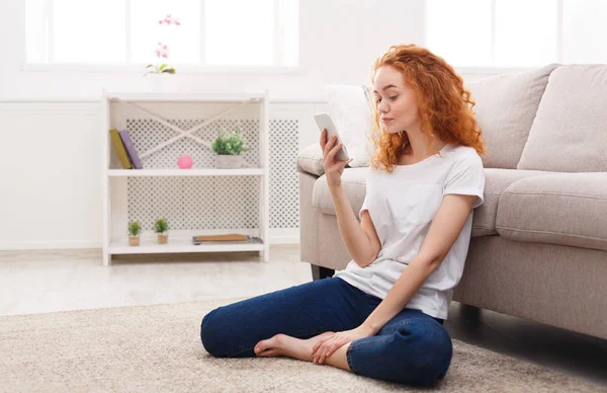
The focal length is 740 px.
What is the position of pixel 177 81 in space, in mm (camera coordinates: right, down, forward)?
(-724, -660, 4277)

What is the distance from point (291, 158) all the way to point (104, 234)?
1193 millimetres

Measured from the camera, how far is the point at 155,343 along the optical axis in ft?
6.76

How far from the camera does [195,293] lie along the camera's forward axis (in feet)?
9.66

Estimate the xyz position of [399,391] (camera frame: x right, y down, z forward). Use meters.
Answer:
(0.20, 0.41, 1.58)

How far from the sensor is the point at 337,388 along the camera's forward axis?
158 centimetres

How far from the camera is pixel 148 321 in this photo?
2369 millimetres

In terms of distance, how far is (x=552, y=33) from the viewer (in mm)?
4703

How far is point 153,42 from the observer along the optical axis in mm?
4441

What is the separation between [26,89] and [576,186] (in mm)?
3349

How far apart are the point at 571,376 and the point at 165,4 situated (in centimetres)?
342

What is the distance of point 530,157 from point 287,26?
245 centimetres

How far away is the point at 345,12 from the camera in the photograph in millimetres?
4371

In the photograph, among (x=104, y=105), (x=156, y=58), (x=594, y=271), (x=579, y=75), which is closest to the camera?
(x=594, y=271)

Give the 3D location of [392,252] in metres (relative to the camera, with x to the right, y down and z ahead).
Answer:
(0.22, 0.14, 1.82)

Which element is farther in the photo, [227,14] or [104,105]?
[227,14]

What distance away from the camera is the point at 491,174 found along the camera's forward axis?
208cm

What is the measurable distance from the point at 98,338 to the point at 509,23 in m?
3.62

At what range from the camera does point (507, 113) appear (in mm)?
2555

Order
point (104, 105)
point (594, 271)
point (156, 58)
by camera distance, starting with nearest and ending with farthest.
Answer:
point (594, 271), point (104, 105), point (156, 58)

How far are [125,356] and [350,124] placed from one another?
1.35 m

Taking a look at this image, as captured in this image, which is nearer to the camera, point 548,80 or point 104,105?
point 548,80
